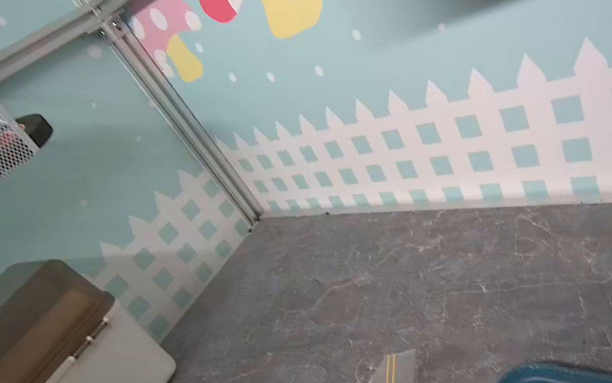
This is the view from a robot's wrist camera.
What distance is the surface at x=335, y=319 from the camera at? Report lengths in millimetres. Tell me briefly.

From the viewpoint of this photo, the surface at x=335, y=319 is 551 millimetres away.

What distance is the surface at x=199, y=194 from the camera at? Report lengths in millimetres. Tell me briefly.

From the viewpoint of this photo, the surface at x=199, y=194 is 924 millimetres away.

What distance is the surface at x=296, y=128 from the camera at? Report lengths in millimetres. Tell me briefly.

From the viewpoint of this photo, the surface at x=296, y=128 is 744 millimetres away.

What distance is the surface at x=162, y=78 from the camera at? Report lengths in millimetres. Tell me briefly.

From the viewpoint of this photo, the surface at x=162, y=78 is 862 millimetres away.

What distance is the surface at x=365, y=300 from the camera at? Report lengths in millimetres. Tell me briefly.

From the viewpoint of this photo, the surface at x=365, y=300 is 546 millimetres away.

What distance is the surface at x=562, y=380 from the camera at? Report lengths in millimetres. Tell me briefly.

From the viewpoint of this photo, the surface at x=562, y=380 is 323 millimetres away.

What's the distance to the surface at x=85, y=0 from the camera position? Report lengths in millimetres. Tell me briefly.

The distance between the lens and the surface at x=85, y=0 is 794 millimetres.

